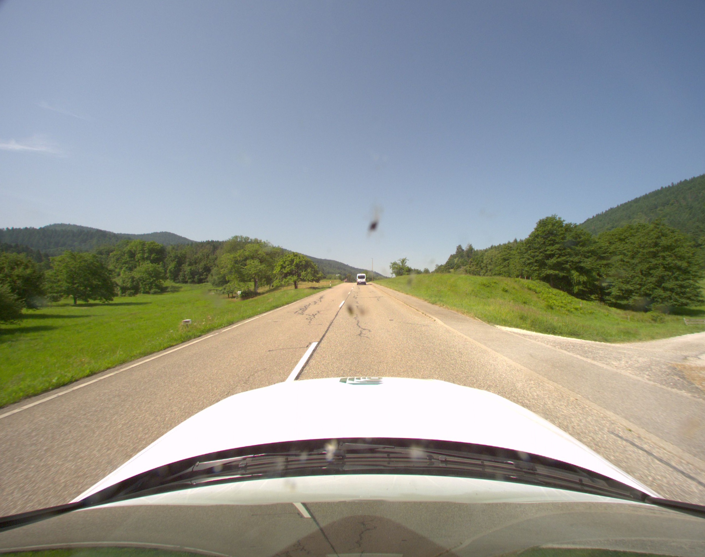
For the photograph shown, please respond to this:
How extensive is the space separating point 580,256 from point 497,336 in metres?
64.6

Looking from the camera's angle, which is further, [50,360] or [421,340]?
[50,360]

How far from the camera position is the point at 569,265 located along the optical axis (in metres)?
55.1

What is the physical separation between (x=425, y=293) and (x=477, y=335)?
1509cm

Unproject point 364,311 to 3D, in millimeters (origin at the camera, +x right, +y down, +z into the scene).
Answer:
(314, 1612, 12468)

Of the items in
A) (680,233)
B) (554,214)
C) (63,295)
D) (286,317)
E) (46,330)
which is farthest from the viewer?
(63,295)

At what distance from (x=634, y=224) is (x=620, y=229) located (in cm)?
276

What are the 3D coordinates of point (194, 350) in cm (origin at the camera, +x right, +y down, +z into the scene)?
(-394, 176, 637)

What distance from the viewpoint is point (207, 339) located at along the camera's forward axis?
7667 mm

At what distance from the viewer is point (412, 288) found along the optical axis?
26.4 m

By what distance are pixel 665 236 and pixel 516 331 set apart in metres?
66.6

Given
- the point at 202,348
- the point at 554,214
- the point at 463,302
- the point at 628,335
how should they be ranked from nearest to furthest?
the point at 202,348 < the point at 463,302 < the point at 628,335 < the point at 554,214

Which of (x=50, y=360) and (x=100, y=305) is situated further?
(x=100, y=305)

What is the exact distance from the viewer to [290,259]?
41861 millimetres

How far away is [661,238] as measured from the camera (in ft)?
161

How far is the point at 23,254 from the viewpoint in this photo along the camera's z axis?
4064 cm

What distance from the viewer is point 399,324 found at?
345 inches

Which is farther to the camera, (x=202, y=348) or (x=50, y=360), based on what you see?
(x=50, y=360)

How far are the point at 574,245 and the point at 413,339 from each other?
7209 centimetres

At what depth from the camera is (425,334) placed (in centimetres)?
721

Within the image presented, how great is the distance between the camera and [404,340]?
6.46 metres

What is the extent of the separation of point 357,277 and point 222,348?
1995 inches

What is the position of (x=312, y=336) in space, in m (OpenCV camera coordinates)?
(-1.23, 1.62, 7.31)
